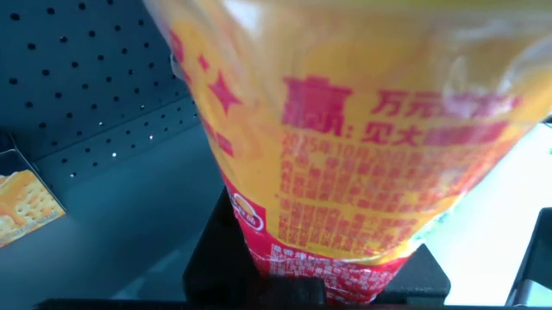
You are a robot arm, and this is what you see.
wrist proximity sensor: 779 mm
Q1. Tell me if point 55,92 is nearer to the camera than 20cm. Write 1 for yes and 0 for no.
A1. 0

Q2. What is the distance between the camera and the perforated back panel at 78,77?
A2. About 28.9cm from the camera.

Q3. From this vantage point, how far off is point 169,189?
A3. 36.3cm from the camera.

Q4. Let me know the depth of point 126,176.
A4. Maybe 36.9cm.

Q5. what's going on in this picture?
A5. a yellow and red cup-shaped package with chinese writing is right up close to the camera, with a dark shelf that has a holed back panel behind it.

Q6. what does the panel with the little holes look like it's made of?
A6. it looks like painted metal.

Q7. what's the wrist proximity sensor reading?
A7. 779 mm

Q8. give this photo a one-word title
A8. packaging

